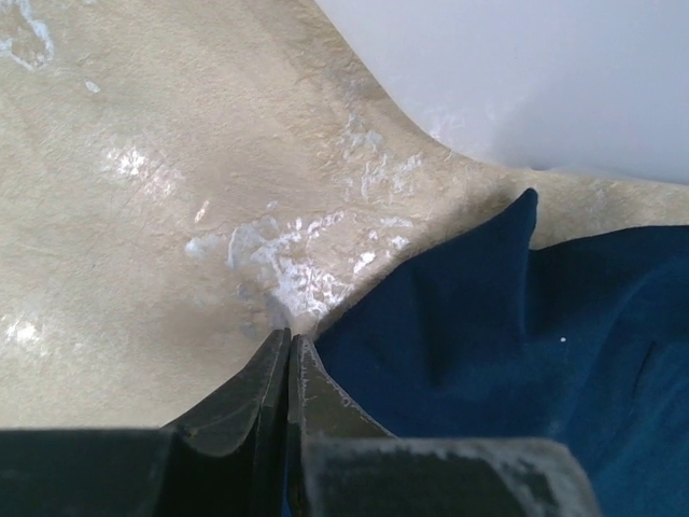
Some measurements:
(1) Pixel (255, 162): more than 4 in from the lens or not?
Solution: Yes.
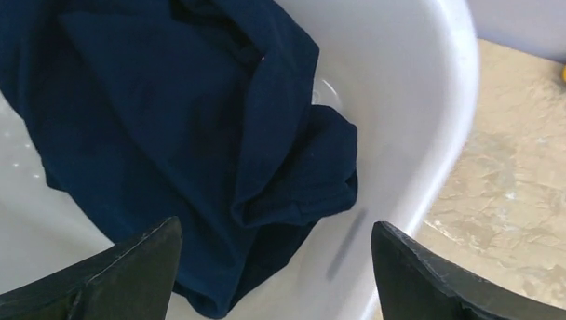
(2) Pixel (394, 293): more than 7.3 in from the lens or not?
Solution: No.
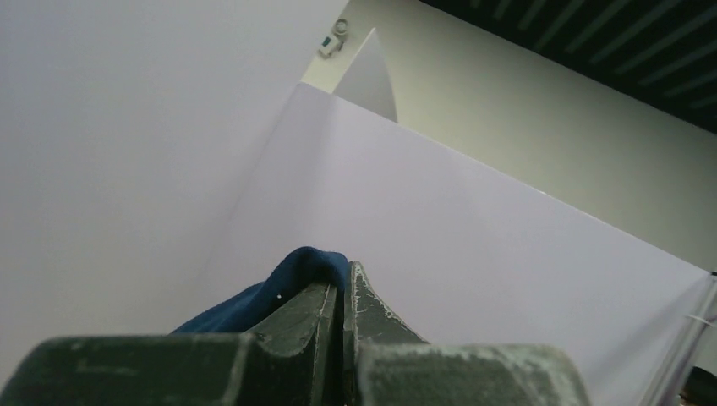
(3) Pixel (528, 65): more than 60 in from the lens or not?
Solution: Yes.
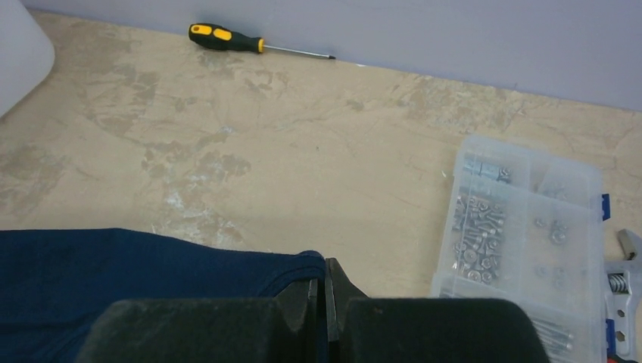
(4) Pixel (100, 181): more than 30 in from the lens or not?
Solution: No.
